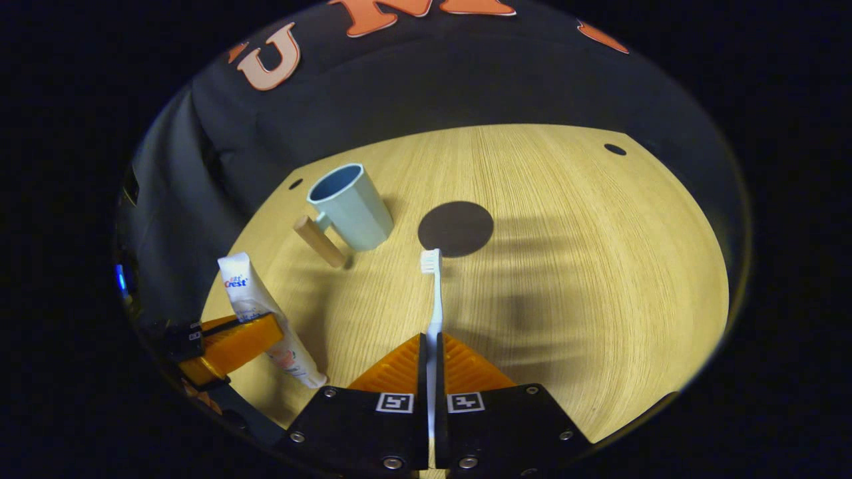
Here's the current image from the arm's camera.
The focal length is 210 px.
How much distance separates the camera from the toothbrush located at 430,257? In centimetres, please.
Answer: 18.9
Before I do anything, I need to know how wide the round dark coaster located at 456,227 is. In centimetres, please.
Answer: 9.2
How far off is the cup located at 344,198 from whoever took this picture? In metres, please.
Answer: 0.205
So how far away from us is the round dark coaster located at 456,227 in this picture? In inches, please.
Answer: 10.2
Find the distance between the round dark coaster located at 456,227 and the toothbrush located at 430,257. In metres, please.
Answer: 0.087
